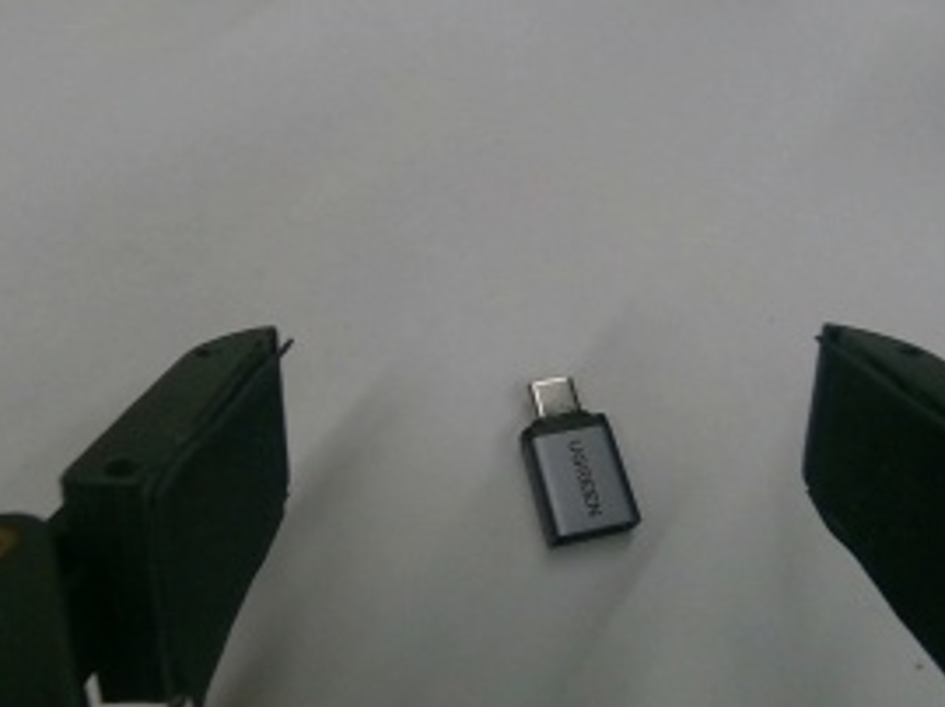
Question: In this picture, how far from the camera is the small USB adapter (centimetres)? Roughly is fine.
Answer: I'd estimate 12 cm.

